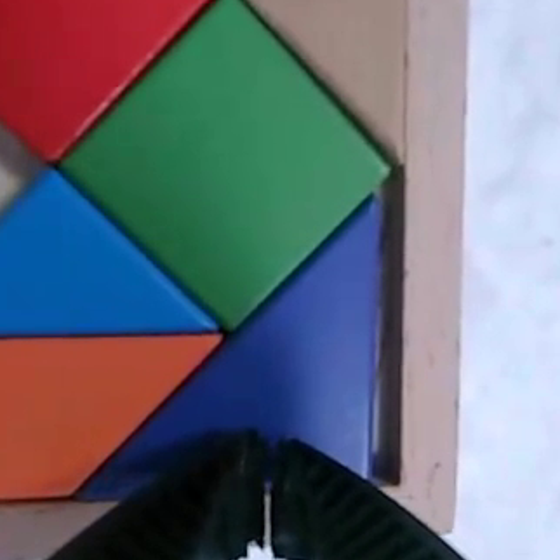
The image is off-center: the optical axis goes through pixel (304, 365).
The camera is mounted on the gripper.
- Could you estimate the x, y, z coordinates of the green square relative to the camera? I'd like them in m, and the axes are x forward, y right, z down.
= (0.113, -0.011, -0.029)
